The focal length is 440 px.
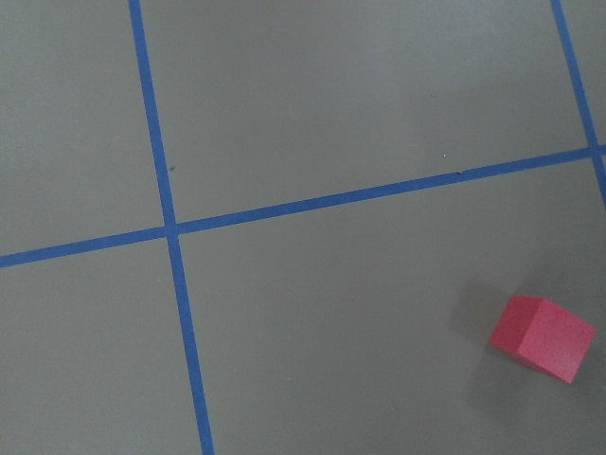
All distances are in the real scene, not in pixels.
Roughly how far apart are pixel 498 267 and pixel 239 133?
0.269 metres

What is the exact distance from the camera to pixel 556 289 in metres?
0.405

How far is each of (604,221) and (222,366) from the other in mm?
379

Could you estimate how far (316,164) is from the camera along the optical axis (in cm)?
40.7

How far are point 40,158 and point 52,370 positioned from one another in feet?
0.614

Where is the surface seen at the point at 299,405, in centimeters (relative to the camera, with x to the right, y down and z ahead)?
(-0.3, 15.4, 38.5)

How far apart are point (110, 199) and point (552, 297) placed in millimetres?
413

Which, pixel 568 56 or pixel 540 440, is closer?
pixel 540 440

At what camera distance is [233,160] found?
15.88 inches

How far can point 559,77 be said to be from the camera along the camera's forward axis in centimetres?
42.6

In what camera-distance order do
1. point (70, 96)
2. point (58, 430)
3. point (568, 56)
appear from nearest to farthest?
point (58, 430) → point (70, 96) → point (568, 56)

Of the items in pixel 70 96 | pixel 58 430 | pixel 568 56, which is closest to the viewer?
pixel 58 430

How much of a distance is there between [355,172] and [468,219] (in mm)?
113

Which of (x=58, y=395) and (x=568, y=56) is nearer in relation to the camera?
(x=58, y=395)

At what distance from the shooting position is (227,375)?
0.385 meters

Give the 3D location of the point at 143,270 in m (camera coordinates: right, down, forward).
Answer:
(-0.142, 0.037, 0.390)

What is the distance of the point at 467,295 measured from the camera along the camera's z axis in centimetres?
40.1

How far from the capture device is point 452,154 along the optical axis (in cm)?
41.3

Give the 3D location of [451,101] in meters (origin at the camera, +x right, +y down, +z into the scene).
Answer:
(0.141, -0.121, 0.418)

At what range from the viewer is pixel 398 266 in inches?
15.78

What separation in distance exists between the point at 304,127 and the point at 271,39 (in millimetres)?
91

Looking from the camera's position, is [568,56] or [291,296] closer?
[291,296]

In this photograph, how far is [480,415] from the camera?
39.1cm
